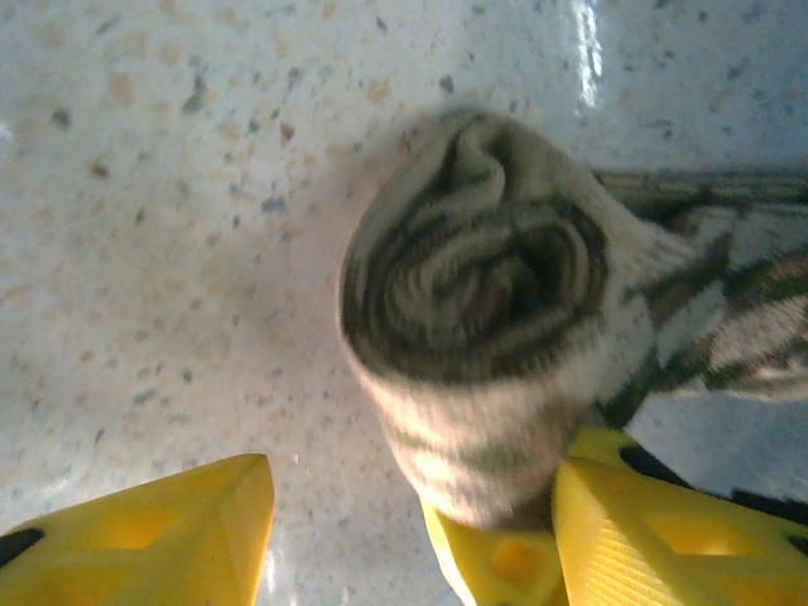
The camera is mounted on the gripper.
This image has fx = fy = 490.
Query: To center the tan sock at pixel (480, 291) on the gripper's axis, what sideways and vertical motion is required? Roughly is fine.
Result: Right by 1 cm, up by 4 cm
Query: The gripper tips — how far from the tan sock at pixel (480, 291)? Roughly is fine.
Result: Approximately 4 cm
